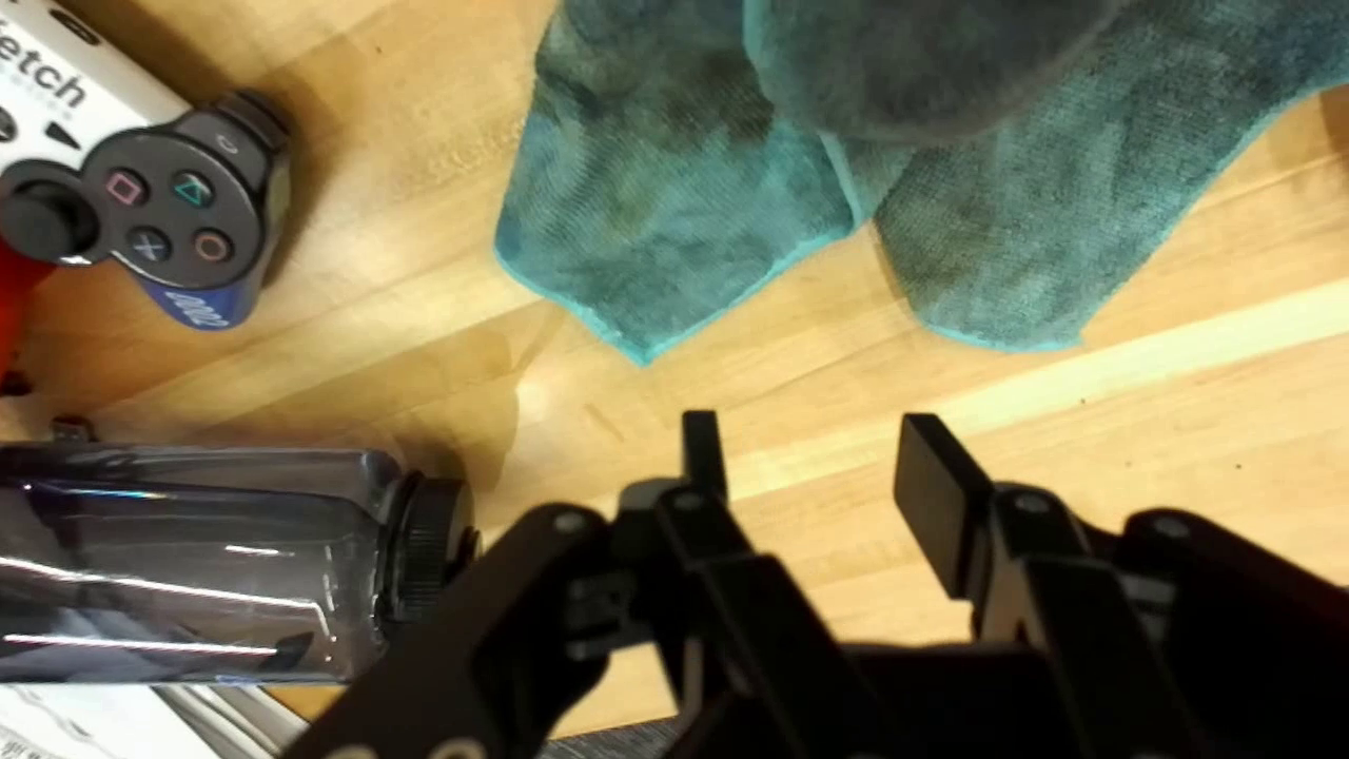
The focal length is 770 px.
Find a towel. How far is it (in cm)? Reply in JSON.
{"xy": [681, 219], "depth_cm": 24.2}
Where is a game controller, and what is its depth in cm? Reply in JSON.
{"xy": [142, 177], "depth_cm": 21.0}
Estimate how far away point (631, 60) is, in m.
0.216
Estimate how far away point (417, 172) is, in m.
0.254
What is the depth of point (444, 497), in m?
0.300
